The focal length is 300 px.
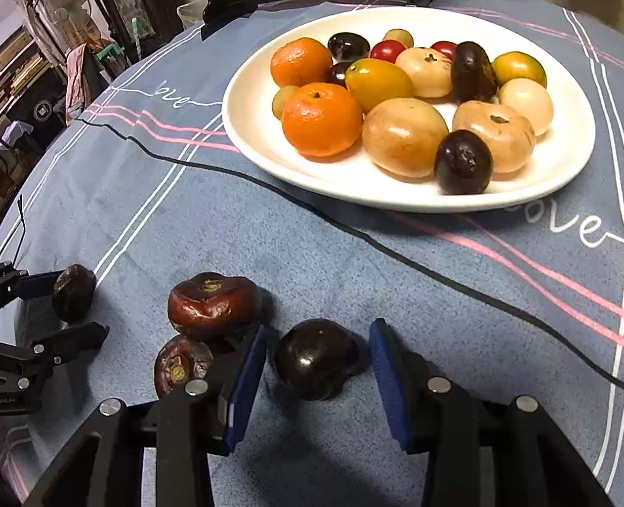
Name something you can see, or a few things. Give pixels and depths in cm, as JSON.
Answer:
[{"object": "white oval plate", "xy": [565, 161], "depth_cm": 10.8}, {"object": "dark purple fruit", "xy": [315, 358], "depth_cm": 10.4}]

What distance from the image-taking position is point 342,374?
0.107m

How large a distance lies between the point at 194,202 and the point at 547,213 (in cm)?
21.4

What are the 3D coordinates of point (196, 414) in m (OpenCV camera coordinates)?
(-0.030, 0.041, 0.066)

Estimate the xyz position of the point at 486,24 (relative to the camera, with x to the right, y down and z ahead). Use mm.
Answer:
(157, -208, 181)

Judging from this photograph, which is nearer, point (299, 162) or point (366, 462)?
point (366, 462)

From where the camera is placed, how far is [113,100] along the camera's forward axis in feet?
1.142

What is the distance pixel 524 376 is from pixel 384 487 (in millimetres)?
69

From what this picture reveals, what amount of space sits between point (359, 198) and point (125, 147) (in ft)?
0.878

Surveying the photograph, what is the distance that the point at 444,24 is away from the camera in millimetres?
204

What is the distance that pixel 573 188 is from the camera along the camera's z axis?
0.122 m

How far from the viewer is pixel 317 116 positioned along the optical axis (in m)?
0.145

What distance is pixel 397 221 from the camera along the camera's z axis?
0.144m

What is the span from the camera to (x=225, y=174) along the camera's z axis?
193 mm

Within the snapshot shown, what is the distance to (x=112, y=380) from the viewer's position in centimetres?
13.8

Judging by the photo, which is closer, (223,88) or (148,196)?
(148,196)

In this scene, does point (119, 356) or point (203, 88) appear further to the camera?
point (203, 88)

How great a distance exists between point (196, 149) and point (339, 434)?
217mm
